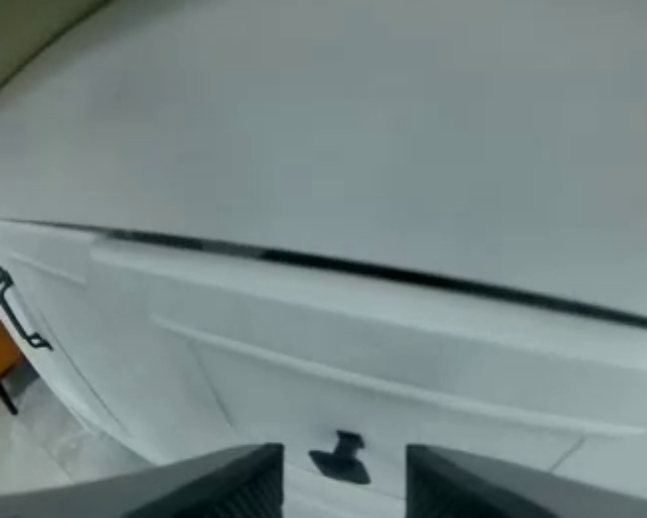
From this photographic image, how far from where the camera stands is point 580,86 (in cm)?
4.3

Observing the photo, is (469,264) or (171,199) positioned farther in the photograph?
(171,199)

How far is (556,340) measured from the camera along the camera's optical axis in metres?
0.07

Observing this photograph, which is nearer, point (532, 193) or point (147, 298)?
point (532, 193)

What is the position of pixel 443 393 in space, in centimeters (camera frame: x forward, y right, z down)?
(9.4, 4.2, 4.7)

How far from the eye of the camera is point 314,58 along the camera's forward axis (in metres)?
0.06

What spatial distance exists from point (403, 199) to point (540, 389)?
7.7 cm

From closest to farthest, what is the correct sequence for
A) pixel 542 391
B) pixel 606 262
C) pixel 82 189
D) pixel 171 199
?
pixel 606 262, pixel 542 391, pixel 171 199, pixel 82 189

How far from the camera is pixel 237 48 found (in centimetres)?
6.7

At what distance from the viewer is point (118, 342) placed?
18.2cm

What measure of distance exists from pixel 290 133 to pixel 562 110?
6.1 centimetres

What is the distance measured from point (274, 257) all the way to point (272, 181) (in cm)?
3.2

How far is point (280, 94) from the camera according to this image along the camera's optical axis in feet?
0.23

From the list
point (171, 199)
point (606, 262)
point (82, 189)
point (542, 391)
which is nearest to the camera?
point (606, 262)

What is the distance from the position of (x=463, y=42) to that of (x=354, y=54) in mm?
22

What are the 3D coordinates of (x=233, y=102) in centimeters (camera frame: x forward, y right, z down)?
(7.5, -2.4, -4.2)

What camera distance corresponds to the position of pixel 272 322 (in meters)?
0.11

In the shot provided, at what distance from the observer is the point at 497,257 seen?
6.6cm

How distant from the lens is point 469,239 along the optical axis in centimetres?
6.8

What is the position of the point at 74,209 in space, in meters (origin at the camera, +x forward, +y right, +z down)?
(0.131, -0.127, -0.028)

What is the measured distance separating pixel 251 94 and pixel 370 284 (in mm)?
64

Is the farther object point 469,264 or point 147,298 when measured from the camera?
point 147,298
